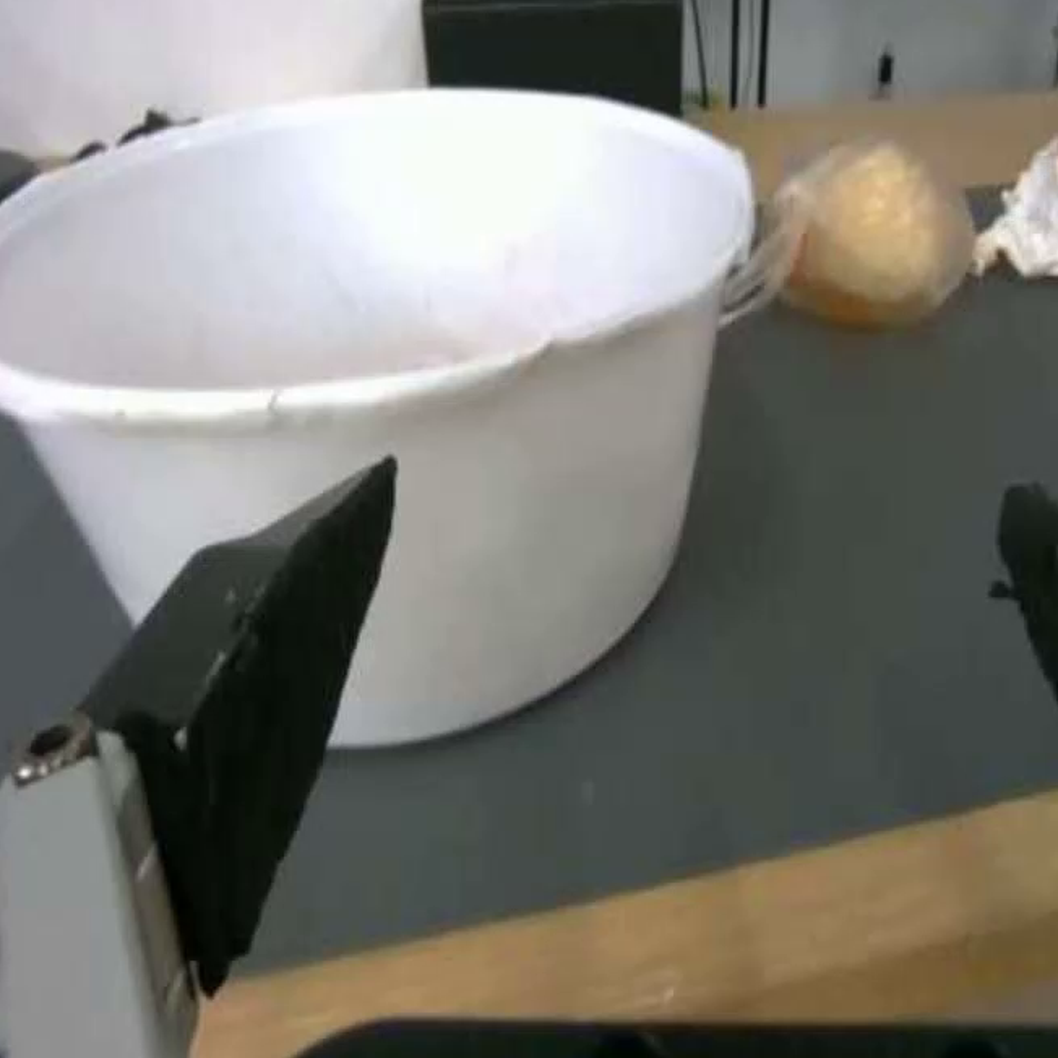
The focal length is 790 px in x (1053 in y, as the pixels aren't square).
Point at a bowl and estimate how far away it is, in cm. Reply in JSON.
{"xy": [343, 393], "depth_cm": 15.1}
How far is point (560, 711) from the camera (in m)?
0.227
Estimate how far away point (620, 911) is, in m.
0.186
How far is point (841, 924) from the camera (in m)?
0.184
